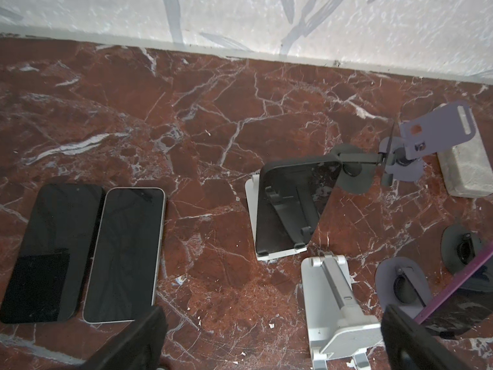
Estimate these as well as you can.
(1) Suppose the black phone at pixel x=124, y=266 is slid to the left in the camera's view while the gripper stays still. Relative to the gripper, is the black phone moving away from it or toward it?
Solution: away from it
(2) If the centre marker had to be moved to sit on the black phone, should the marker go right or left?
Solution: left
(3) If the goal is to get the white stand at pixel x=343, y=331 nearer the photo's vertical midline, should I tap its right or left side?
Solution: right
